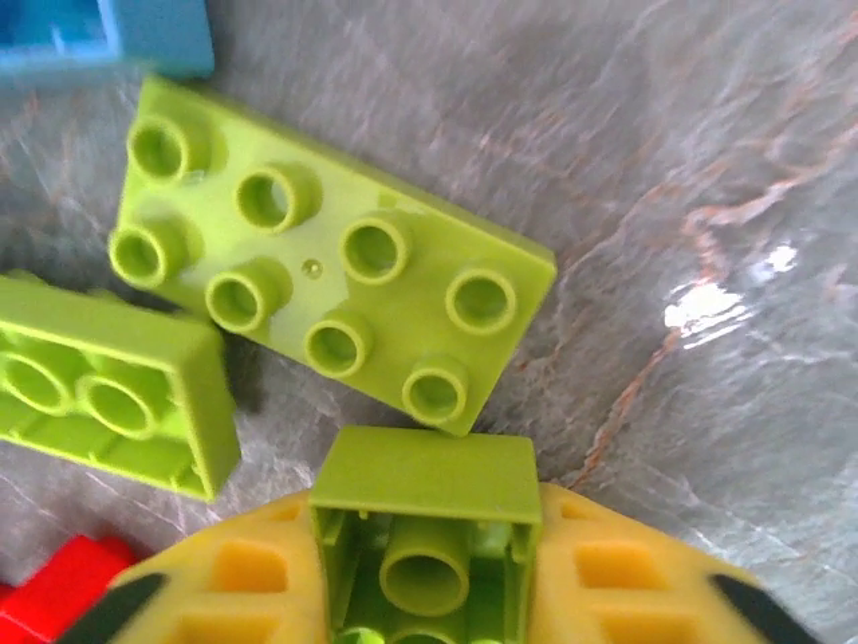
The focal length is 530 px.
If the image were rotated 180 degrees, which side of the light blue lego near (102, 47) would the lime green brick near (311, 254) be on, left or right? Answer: left
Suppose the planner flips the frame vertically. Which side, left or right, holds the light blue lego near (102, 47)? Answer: left
